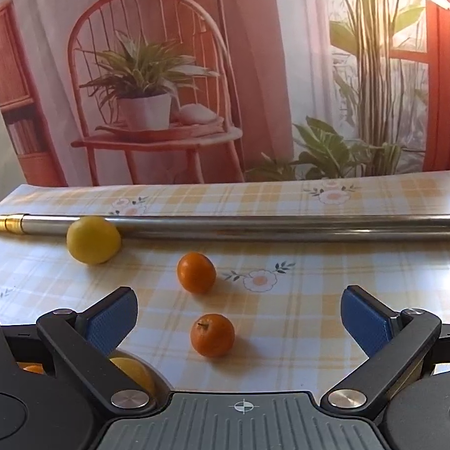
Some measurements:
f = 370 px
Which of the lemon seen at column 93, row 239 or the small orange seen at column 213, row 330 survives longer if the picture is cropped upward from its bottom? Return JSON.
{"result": "the lemon"}
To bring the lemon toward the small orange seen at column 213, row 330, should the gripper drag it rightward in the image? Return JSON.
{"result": "yes"}
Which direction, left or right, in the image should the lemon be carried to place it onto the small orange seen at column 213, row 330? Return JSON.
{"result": "right"}
